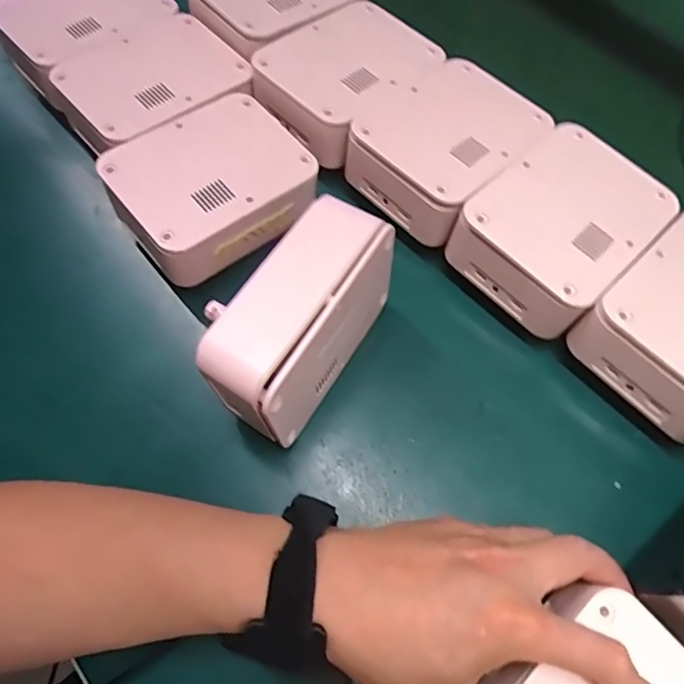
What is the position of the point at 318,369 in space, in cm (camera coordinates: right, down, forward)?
(-1.3, 1.6, 31.7)

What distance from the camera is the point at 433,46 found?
16.65 inches

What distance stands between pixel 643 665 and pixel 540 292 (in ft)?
0.641

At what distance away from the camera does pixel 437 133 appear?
0.376 meters

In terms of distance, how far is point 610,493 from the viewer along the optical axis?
0.343 metres

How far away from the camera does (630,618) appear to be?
260mm

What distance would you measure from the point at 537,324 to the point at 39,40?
414mm

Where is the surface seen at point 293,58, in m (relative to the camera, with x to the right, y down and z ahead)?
(-0.036, -0.209, 0.403)

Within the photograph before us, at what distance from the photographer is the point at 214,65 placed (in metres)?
0.416

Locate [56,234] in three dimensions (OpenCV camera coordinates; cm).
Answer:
(-25.3, -9.5, 47.9)

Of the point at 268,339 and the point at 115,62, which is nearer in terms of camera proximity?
the point at 268,339

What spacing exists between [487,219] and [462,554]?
0.196 m

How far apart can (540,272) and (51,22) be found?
40.0 centimetres

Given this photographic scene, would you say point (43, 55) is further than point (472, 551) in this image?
Yes

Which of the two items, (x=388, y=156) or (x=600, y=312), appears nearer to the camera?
(x=600, y=312)

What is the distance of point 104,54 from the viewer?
1.384ft

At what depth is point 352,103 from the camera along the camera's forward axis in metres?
0.384

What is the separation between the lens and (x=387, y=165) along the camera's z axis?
0.361 m

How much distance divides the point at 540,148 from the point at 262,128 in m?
0.199

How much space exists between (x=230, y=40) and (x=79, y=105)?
12.3 centimetres

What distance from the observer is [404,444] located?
34.9cm

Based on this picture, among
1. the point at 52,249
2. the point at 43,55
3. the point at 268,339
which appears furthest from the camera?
the point at 52,249

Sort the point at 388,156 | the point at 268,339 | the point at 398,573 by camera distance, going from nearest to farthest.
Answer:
the point at 398,573
the point at 268,339
the point at 388,156
